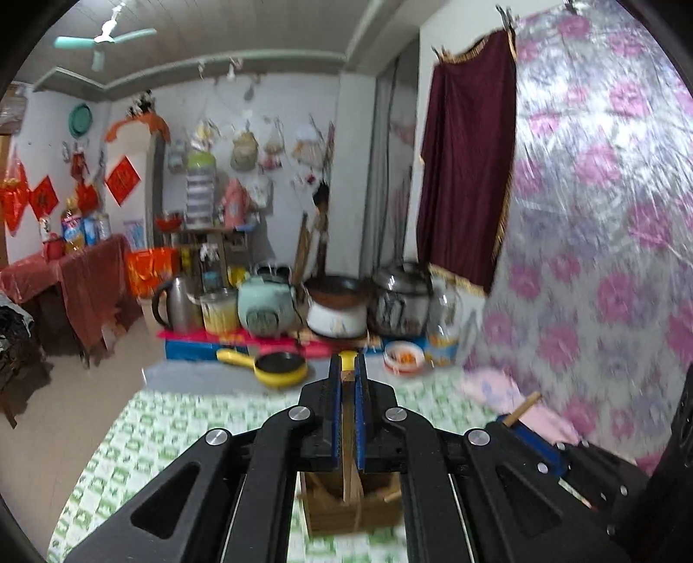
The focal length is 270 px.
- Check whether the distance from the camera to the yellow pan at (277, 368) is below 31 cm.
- Nope
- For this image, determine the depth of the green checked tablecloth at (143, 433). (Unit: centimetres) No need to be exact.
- 40 cm, roughly.
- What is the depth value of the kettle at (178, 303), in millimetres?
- I'd say 859 mm.
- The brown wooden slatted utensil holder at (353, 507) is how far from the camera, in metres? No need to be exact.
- It's roughly 0.25 m from the lens.
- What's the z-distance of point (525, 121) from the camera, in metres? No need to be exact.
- Looks like 0.47 m.
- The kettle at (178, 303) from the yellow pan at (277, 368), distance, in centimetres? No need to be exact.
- About 51 cm apart.
